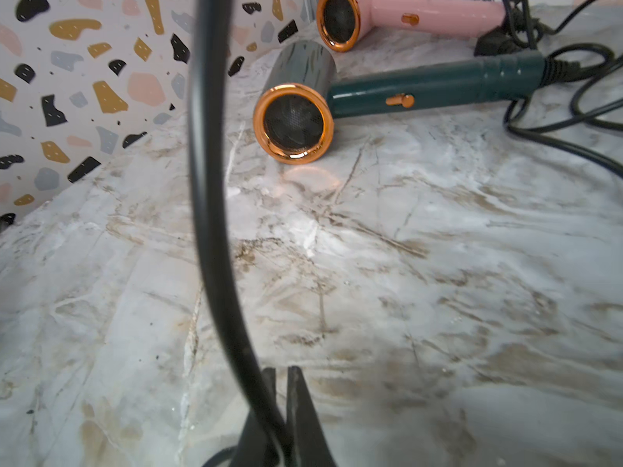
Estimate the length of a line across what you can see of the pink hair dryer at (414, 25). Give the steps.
True span ≈ 22.9 cm
Edges: (317, 25), (498, 25)
Span in pixels = 498 - 317 = 181 px
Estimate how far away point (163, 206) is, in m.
0.295
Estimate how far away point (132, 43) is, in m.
0.436
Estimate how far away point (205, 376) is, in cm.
17.0
